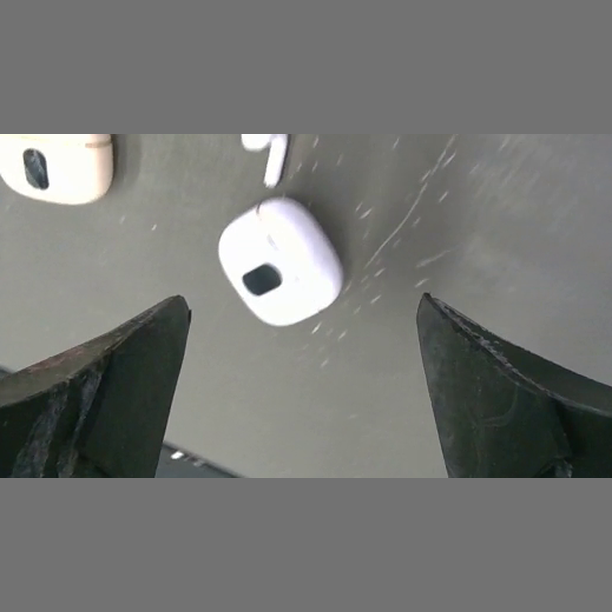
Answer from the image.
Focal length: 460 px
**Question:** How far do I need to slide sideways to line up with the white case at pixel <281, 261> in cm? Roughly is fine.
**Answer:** 1 left

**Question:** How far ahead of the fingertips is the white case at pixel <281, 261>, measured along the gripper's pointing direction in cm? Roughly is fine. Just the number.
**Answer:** 4

